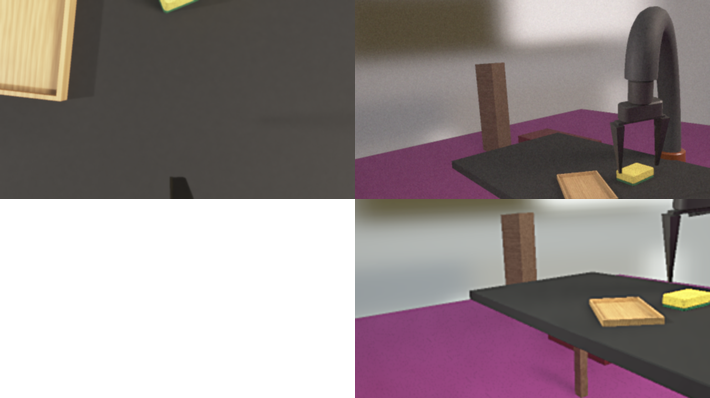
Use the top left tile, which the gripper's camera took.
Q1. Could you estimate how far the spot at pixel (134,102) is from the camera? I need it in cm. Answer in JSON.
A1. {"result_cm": 19.6}

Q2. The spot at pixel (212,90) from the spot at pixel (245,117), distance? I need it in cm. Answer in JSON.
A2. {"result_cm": 3.9}

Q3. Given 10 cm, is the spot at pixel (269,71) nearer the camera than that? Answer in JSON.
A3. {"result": false}

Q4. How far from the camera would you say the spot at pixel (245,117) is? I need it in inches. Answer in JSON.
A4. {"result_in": 8.2}

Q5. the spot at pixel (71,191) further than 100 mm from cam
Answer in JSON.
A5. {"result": true}

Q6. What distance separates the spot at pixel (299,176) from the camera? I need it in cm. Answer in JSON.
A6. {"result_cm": 21.7}

